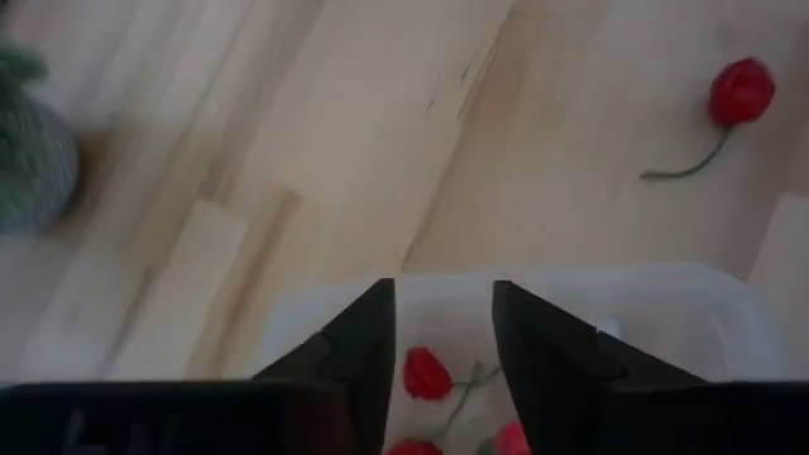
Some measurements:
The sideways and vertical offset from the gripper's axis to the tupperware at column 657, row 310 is 0.10 m right and 0.04 m down.
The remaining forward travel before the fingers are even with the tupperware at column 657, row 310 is 0.06 m.
